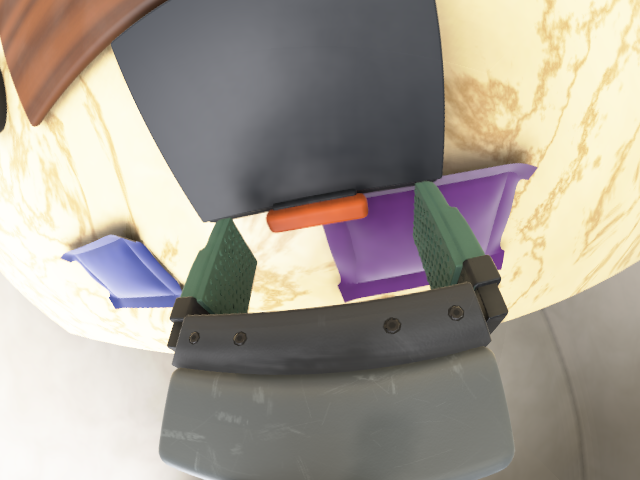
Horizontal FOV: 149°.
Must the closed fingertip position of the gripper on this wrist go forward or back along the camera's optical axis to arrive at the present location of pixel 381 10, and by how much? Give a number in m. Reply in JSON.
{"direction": "back", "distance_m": 0.062}

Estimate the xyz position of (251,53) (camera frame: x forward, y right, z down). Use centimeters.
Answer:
(8.3, -3.0, -8.1)

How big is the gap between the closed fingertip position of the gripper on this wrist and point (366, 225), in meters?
0.062

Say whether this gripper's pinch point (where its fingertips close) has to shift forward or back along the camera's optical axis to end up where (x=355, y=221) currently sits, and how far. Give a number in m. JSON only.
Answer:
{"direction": "forward", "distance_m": 0.053}

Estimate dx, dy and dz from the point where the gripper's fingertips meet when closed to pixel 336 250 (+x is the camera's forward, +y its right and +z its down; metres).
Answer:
(0.080, 0.011, 0.016)

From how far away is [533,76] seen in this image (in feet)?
0.322

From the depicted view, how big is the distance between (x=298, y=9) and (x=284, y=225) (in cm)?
11.3

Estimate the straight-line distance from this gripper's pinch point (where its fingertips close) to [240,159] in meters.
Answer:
0.059

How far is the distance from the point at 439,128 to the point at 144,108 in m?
0.156

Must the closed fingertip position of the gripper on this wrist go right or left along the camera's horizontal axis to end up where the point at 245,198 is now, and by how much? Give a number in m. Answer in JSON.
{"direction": "left", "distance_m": 0.047}

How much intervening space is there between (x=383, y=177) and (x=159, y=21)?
0.144m

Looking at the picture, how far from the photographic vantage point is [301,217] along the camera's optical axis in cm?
13.8

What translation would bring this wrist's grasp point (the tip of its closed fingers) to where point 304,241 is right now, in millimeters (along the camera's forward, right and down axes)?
(83, -17, 8)

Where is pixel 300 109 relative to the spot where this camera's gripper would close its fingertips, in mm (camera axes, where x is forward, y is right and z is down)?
(-27, -12, -54)

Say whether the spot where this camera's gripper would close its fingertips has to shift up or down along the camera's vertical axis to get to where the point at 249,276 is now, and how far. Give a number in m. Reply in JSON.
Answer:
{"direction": "down", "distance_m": 0.028}

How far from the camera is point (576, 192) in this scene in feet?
0.530

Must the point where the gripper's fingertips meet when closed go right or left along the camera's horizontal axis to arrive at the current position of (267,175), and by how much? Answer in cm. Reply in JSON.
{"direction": "left", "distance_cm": 3.2}

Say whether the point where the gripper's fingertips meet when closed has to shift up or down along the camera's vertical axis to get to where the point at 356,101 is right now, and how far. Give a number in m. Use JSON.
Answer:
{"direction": "up", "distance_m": 0.057}

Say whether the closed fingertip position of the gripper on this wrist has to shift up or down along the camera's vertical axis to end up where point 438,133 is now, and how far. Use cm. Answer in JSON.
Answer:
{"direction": "up", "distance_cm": 4.8}

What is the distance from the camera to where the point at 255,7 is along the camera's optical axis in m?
0.068
